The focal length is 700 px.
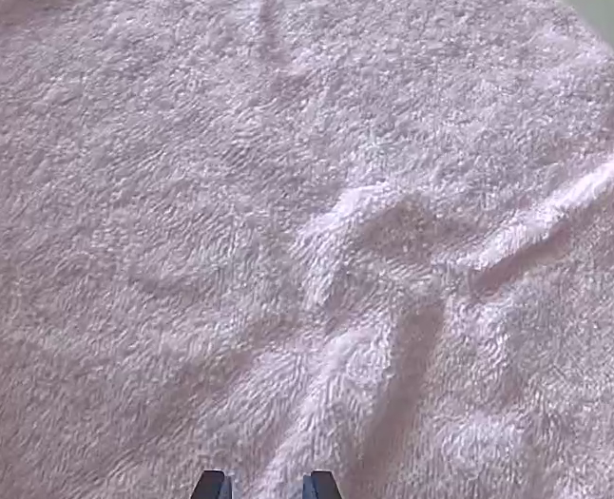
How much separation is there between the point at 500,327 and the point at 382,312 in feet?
0.117

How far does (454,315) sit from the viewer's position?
202mm

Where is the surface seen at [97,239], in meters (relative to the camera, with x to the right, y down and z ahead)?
(-0.059, -0.004, 0.197)

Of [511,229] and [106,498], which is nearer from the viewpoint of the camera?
[106,498]

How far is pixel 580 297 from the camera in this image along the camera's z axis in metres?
0.210

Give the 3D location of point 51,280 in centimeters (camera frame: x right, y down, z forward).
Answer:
(-7.1, 0.8, 19.0)

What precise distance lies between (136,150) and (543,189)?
0.129 metres

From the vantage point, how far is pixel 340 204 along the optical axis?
0.692 ft

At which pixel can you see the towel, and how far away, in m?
[177, 105], 0.218 m

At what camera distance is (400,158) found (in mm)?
221

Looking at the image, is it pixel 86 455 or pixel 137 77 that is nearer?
pixel 86 455

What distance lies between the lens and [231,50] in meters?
0.230

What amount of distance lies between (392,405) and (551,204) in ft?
0.287

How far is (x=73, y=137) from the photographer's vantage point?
21.0cm

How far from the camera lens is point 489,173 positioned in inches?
8.79

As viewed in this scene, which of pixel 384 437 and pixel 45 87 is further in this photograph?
pixel 45 87

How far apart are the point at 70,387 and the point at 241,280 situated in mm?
55

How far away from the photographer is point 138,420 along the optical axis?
0.581ft
